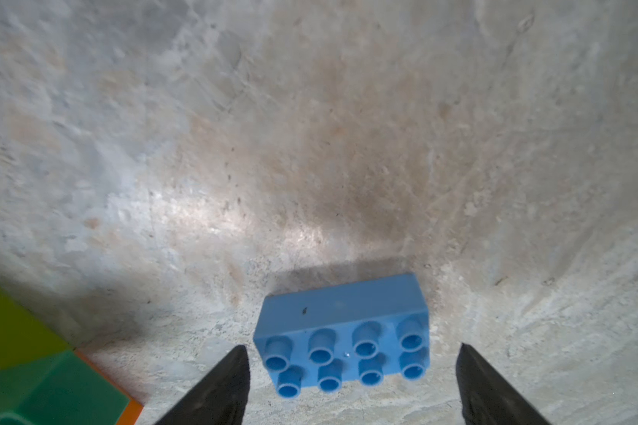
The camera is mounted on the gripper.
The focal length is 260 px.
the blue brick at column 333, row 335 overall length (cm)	6.2
